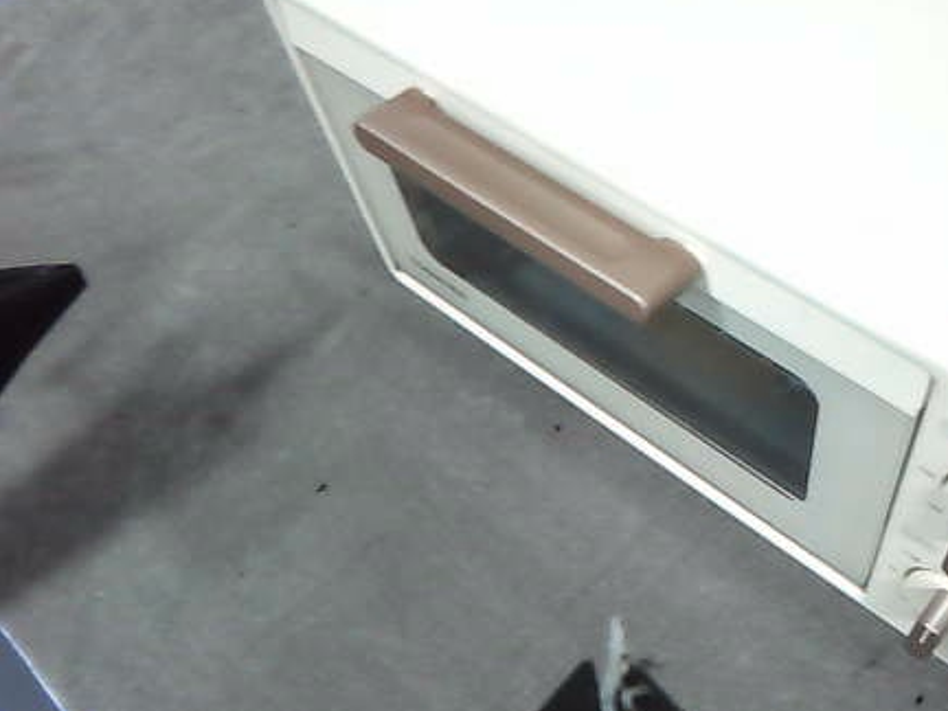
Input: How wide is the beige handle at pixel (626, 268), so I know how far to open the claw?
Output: About 0.024 m
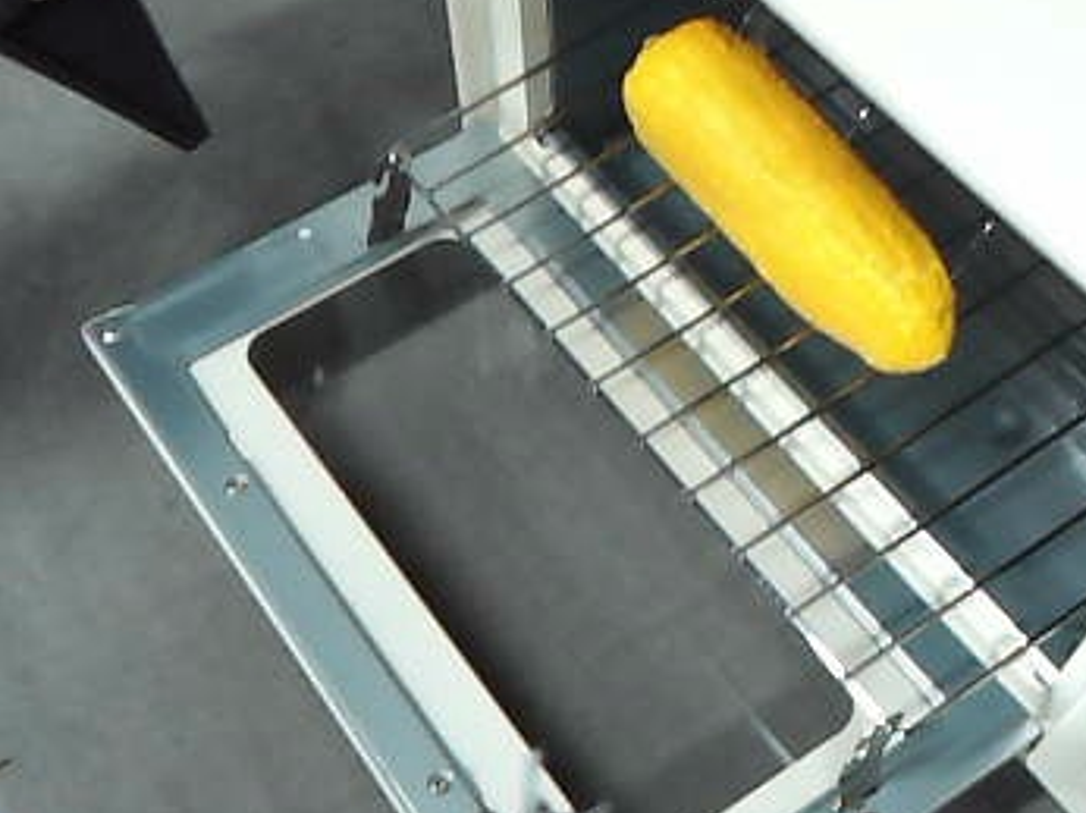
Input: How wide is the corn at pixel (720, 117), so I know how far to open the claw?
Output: About 0.042 m
